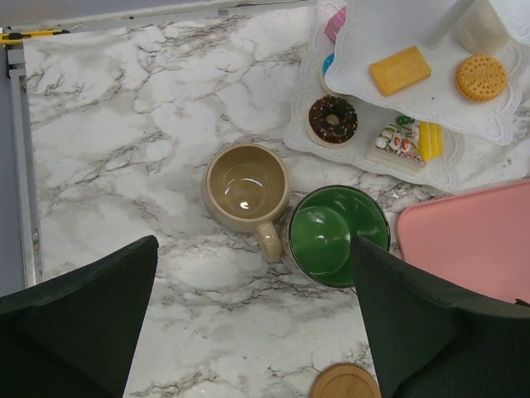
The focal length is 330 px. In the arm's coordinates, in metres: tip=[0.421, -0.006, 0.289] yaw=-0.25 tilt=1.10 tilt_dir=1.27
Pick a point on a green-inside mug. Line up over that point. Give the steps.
Green-inside mug: at (335, 213)
Where the gripper would land: (242, 264)
Error right in the picture ≈ 0.112 m
Error up in the picture ≈ 0.059 m
Picture right, in the arm's axes = (cos(yaw), sin(yaw)) = (cos(-0.25), sin(-0.25)) = (0.969, -0.247)
Picture up, in the arm's axes = (-sin(yaw), cos(yaw)) = (0.247, 0.969)
Move = error right × picture right + error up × picture up = 0.112 × (0.969, -0.247) + 0.059 × (0.247, 0.969) = (0.123, 0.030) m
Goal = tip + move = (0.421, -0.006) + (0.123, 0.030) = (0.544, 0.024) m
Distance to move = √(0.123² + 0.030²) = 0.127 m
Lined up already (within 0.02 m)? 0.127 ≥ 0.02, so no
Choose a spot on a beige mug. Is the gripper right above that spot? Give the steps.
Beige mug: at (245, 190)
Where the gripper would land: (242, 264)
Error right in the picture ≈ 0.002 m
Error up in the picture ≈ 0.091 m
Picture right, in the arm's axes = (cos(yaw), sin(yaw)) = (cos(-0.25), sin(-0.25)) = (0.969, -0.247)
Picture up, in the arm's axes = (-sin(yaw), cos(yaw)) = (0.247, 0.969)
Move = error right × picture right + error up × picture up = 0.002 × (0.969, -0.247) + 0.091 × (0.247, 0.969) = (0.024, 0.088) m
Goal = tip + move = (0.421, -0.006) + (0.024, 0.088) = (0.445, 0.082) m
Distance to move = √(0.024² + 0.088²) = 0.091 m
Lined up (within 0.02 m)? 0.091 ≥ 0.02, so no
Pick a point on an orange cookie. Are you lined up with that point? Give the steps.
Orange cookie: at (481, 75)
Where the gripper would land: (242, 264)
Error right in the picture ≈ 0.236 m
Error up in the picture ≈ 0.184 m
Picture right, in the arm's axes = (cos(yaw), sin(yaw)) = (cos(-0.25), sin(-0.25)) = (0.969, -0.247)
Picture up, in the arm's axes = (-sin(yaw), cos(yaw)) = (0.247, 0.969)
Move = error right × picture right + error up × picture up = 0.236 × (0.969, -0.247) + 0.184 × (0.247, 0.969) = (0.274, 0.120) m
Goal = tip + move = (0.421, -0.006) + (0.274, 0.120) = (0.695, 0.114) m
Distance to move = √(0.274² + 0.120²) = 0.299 m
Lined up (within 0.02 m)? 0.299 ≥ 0.02, so no
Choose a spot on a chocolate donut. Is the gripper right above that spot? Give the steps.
Chocolate donut: at (332, 115)
Where the gripper would land: (242, 264)
Error right in the picture ≈ 0.117 m
Error up in the picture ≈ 0.194 m
Picture right, in the arm's axes = (cos(yaw), sin(yaw)) = (cos(-0.25), sin(-0.25)) = (0.969, -0.247)
Picture up, in the arm's axes = (-sin(yaw), cos(yaw)) = (0.247, 0.969)
Move = error right × picture right + error up × picture up = 0.117 × (0.969, -0.247) + 0.194 × (0.247, 0.969) = (0.161, 0.159) m
Goal = tip + move = (0.421, -0.006) + (0.161, 0.159) = (0.582, 0.153) m
Distance to move = √(0.161² + 0.159²) = 0.226 m
Lined up (within 0.02 m)? 0.226 ≥ 0.02, so no
